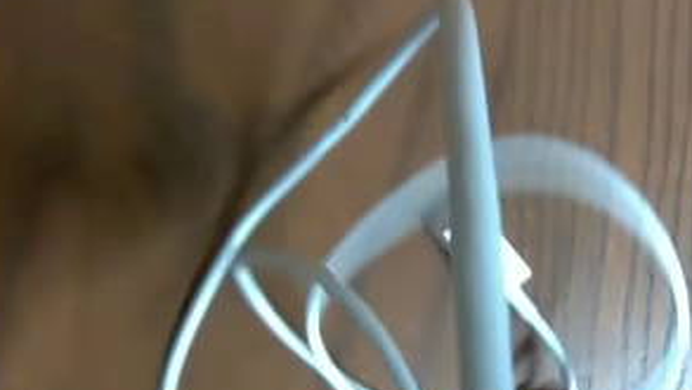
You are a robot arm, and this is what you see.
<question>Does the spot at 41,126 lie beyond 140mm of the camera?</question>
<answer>Yes</answer>
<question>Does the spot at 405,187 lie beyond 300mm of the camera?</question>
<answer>No</answer>
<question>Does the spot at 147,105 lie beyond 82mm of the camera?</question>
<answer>Yes</answer>
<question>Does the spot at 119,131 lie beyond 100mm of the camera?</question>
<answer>Yes</answer>
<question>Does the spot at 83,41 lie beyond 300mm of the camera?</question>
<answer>No</answer>
